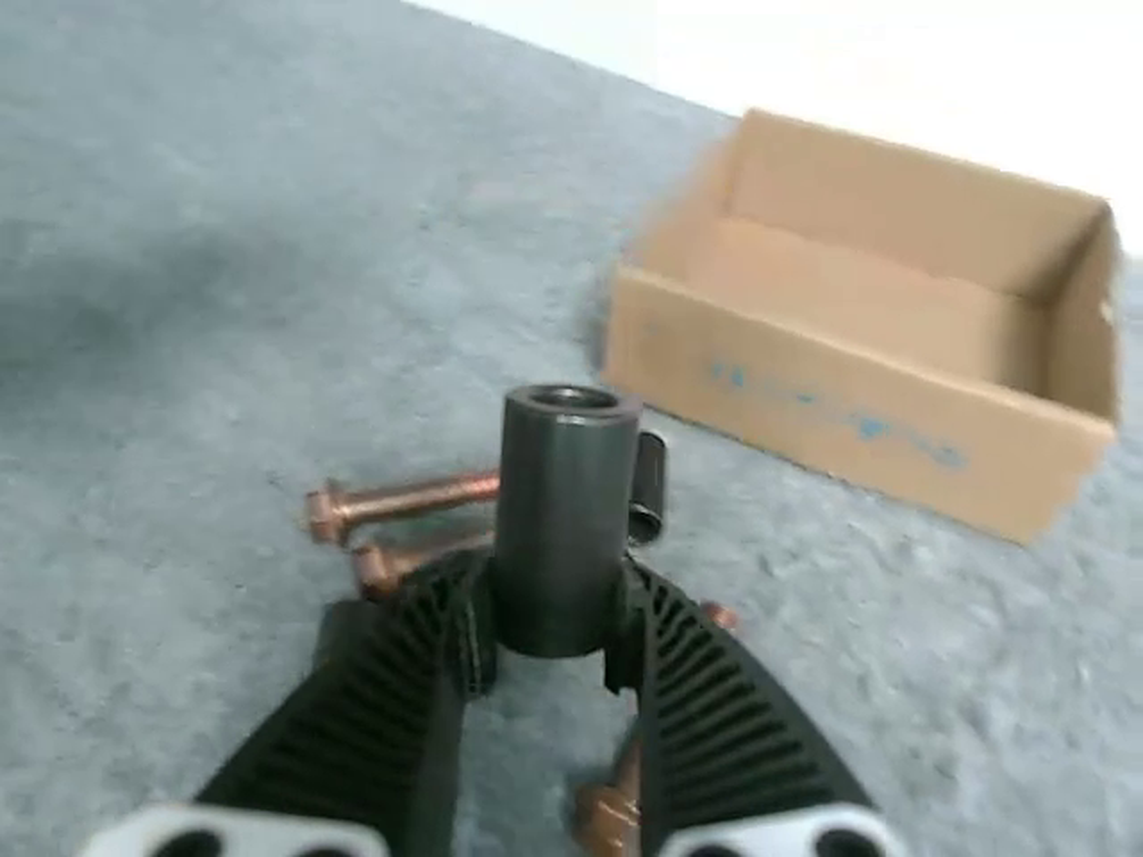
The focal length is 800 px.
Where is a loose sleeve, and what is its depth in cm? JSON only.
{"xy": [645, 486], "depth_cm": 24.1}
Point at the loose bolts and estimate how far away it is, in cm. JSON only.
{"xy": [402, 504], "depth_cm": 23.9}
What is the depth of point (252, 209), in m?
0.356
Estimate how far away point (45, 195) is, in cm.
35.4
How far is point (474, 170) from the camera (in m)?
0.396
